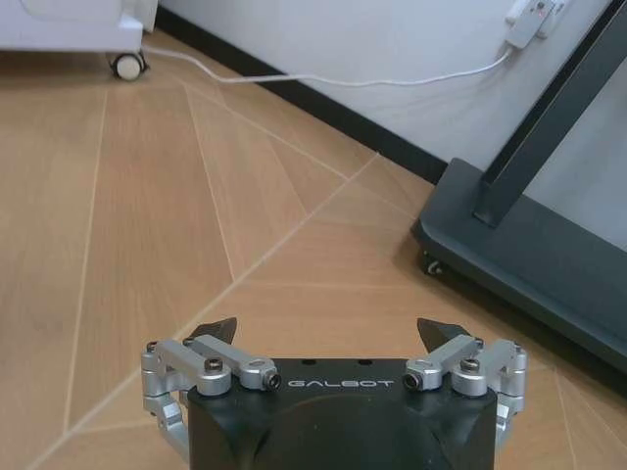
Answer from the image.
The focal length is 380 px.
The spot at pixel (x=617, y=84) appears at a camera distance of 68.9 cm.
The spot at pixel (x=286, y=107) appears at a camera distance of 90.7 cm.
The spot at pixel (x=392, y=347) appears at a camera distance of 41.9 cm.
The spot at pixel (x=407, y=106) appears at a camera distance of 84.4 cm.
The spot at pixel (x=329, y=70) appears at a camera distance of 88.0 cm.
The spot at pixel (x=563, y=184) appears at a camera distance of 78.3 cm.
